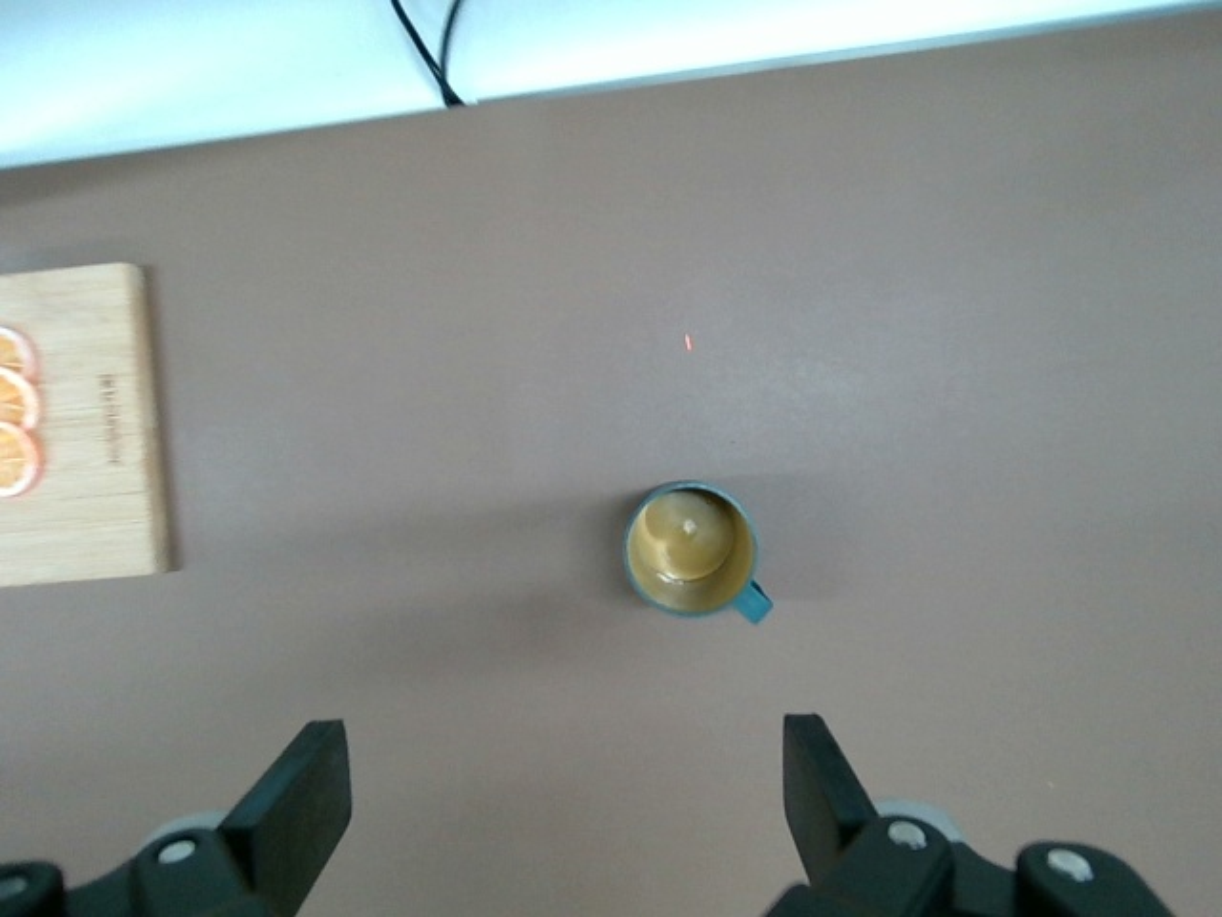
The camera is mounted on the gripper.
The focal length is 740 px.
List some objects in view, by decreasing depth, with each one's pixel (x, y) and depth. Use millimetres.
1. wooden cutting board: [96, 507]; 555 mm
2. orange slice: [20, 457]; 555 mm
3. orange slice: [18, 354]; 554 mm
4. orange slice: [18, 398]; 554 mm
5. blue mug: [690, 549]; 538 mm

